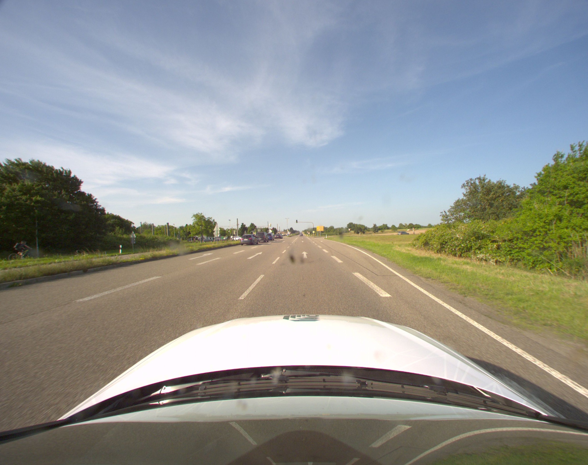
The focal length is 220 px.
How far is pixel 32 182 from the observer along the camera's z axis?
76.4 feet

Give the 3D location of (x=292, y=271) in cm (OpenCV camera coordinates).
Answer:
(-20, 155, 853)

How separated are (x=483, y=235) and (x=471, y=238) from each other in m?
0.56

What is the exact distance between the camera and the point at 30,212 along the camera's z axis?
2246 cm

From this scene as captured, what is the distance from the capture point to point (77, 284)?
269 inches

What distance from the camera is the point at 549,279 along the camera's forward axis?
6023mm

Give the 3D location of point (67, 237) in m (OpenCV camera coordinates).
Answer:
(-26.47, 0.75, 25.25)

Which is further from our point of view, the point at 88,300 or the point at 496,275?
the point at 496,275

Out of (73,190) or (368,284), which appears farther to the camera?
(73,190)

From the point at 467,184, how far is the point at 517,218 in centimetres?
1681

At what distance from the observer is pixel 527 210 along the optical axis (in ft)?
28.7

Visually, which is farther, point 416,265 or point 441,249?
point 441,249

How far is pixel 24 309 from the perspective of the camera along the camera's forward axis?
14.9 feet

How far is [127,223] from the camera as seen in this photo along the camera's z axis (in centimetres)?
6311

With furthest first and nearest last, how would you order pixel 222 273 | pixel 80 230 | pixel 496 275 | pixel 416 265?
pixel 80 230
pixel 416 265
pixel 222 273
pixel 496 275

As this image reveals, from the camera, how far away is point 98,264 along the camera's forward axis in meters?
9.93

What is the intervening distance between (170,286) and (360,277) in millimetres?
5840

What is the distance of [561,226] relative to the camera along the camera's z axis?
755 centimetres

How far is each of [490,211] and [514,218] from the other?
14305mm

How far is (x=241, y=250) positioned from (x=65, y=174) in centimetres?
2608

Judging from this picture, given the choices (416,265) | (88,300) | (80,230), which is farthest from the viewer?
(80,230)

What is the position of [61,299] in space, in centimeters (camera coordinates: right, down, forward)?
(-564, 161, 525)

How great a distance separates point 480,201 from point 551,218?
1530 centimetres
